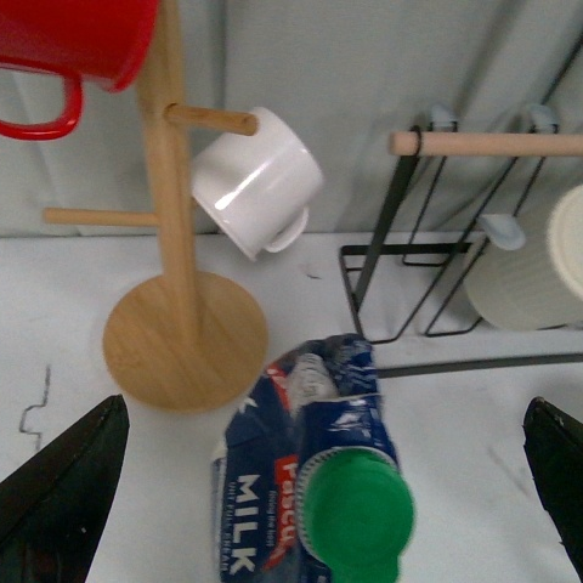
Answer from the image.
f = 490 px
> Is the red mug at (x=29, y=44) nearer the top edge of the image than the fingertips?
Yes.
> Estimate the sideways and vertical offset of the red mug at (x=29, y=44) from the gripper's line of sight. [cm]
8.3 cm left and 6.3 cm up, then it's aligned.
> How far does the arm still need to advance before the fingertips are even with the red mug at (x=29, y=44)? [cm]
The red mug at (x=29, y=44): 8.9 cm.
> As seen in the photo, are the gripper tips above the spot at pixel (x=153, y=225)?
No.
